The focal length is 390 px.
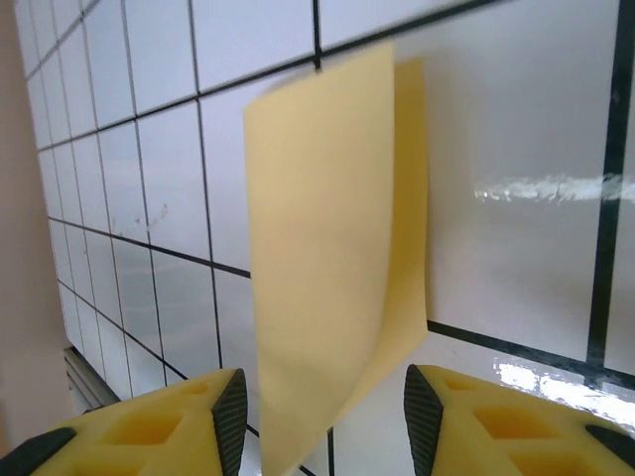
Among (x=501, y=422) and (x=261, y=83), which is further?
(x=261, y=83)

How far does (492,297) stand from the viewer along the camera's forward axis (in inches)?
4.72

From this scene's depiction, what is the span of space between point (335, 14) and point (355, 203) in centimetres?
7.2

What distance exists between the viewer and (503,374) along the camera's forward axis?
0.121m

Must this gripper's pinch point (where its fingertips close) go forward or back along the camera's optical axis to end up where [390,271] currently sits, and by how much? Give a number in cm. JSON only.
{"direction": "forward", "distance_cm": 4.4}

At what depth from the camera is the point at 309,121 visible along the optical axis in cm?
15.0

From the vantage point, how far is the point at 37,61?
49.7 cm

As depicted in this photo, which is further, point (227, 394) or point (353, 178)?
point (353, 178)

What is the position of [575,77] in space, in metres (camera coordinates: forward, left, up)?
(0.096, -0.064, 0.041)

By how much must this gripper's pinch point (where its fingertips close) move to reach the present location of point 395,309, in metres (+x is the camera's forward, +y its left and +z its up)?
(0.047, -0.026, 0.010)

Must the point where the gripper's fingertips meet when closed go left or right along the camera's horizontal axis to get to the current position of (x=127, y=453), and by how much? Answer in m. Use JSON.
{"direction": "left", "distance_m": 0.030}

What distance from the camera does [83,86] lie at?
1.236 ft

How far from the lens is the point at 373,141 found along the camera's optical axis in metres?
0.130

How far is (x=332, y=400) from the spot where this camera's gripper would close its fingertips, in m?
0.082

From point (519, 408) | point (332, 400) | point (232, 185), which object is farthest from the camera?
point (232, 185)

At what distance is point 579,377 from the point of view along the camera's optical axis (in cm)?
10.6

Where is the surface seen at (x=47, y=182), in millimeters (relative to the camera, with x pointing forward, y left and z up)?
(571, 397, 87)

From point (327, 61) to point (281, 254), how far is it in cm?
8.2

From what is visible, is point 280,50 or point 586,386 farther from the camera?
point 280,50

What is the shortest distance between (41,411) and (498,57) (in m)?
0.828

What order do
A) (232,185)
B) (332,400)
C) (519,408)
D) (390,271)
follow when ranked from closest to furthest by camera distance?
(519,408), (390,271), (332,400), (232,185)

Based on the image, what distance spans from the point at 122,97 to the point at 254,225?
8.07 inches

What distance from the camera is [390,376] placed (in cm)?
15.4

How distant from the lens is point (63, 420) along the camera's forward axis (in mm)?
683

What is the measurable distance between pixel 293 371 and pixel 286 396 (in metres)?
0.016

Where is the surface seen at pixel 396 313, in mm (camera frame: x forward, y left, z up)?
(141, -28, -26)

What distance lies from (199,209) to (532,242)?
0.192m
